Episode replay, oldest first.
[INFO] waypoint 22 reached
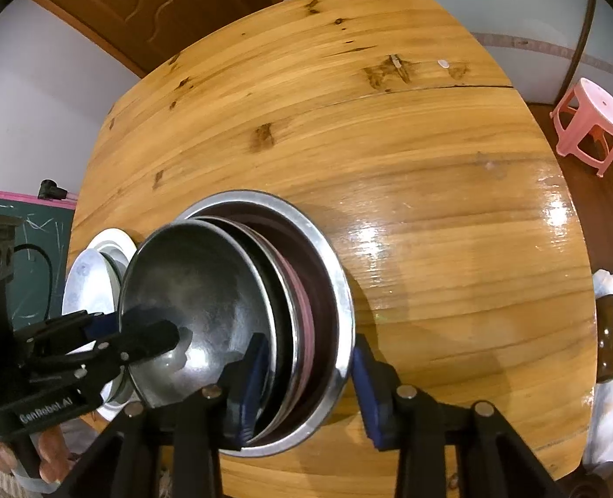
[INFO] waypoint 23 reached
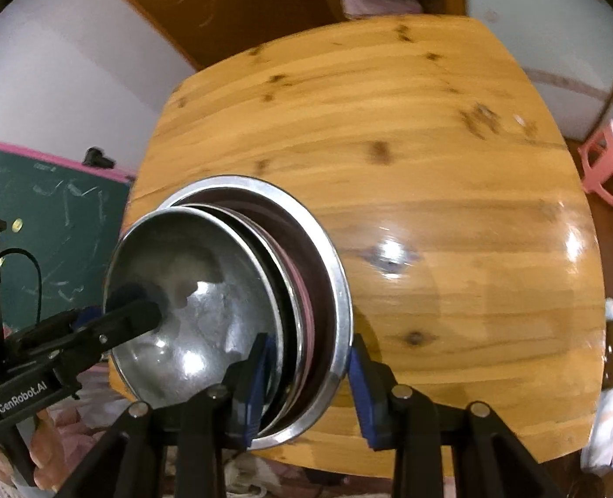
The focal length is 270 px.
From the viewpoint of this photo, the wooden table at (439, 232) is 22cm away.
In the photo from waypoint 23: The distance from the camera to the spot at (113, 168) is 59cm.
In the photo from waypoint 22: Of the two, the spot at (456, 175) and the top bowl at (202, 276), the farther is the spot at (456, 175).
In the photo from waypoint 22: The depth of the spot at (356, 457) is 13cm.
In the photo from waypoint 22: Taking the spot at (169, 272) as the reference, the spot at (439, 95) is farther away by 4cm.
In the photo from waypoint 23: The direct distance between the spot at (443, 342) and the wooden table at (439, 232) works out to 9cm.
